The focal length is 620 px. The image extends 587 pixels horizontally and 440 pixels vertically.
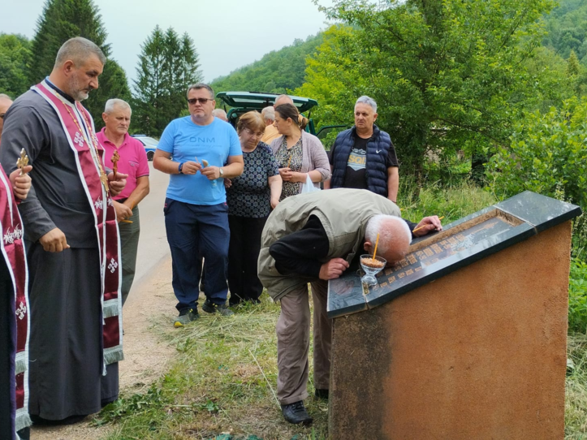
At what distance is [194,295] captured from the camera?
5.84m

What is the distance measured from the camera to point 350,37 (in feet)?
43.6

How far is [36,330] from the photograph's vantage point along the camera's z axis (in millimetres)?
3631

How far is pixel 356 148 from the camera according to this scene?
6.29m

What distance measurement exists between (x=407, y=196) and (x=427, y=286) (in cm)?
875

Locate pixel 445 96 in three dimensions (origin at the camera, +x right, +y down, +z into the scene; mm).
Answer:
(2931, -2395, 12154)

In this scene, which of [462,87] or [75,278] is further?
[462,87]

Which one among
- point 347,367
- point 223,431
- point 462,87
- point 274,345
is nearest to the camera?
point 347,367

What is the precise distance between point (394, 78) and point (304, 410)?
9804 mm

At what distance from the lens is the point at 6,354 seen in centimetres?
310

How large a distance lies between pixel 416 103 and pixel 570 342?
8265mm

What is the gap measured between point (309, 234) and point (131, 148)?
2944 mm

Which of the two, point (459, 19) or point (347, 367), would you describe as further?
point (459, 19)

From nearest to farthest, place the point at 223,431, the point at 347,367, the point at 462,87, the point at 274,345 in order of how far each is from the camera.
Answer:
the point at 347,367
the point at 223,431
the point at 274,345
the point at 462,87

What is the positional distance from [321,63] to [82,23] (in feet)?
130

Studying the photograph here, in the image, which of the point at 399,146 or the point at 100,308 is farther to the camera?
the point at 399,146

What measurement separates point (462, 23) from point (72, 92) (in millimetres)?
10268

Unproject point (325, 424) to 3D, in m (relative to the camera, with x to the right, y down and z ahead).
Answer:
(0.19, 1.27, 3.87)

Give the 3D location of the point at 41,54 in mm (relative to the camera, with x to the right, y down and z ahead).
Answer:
(-21875, -14362, 53254)

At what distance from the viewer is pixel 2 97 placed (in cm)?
500

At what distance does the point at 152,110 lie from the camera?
2568 inches

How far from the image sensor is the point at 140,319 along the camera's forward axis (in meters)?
6.15

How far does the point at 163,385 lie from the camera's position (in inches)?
170
